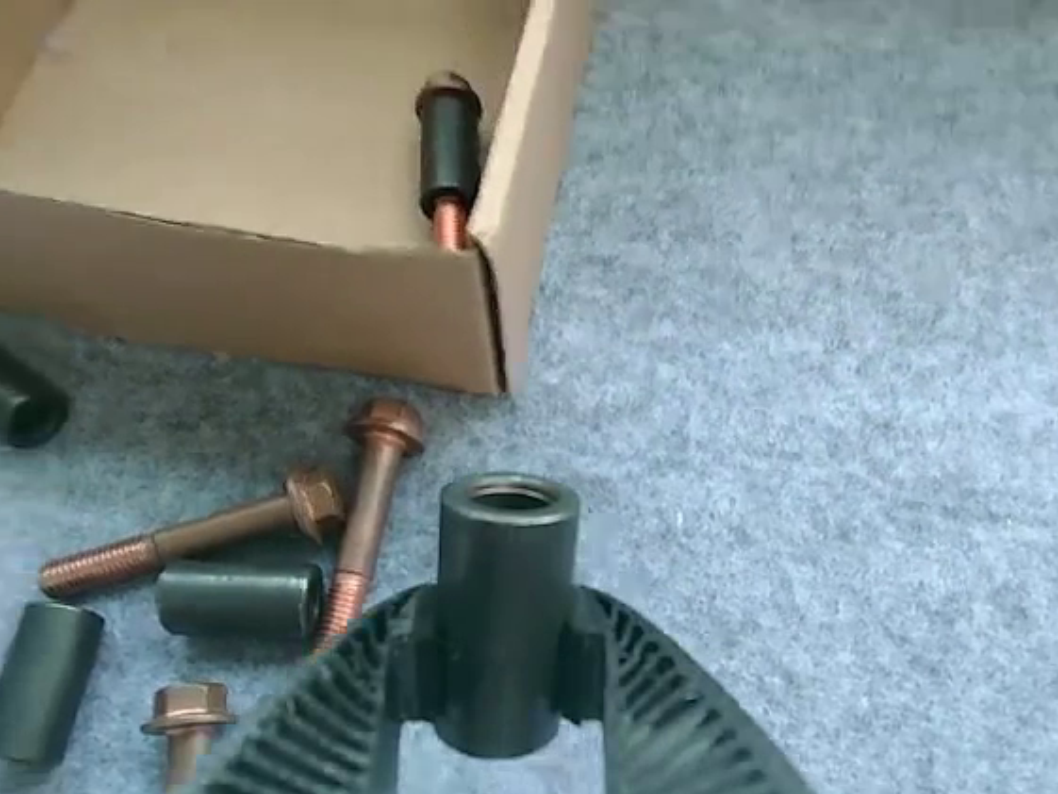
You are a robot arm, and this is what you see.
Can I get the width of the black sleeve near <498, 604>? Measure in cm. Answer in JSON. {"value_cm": 1.8}
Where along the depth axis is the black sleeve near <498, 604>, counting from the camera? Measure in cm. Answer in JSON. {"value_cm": 11.2}
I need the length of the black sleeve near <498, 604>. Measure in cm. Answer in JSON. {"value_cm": 4.0}
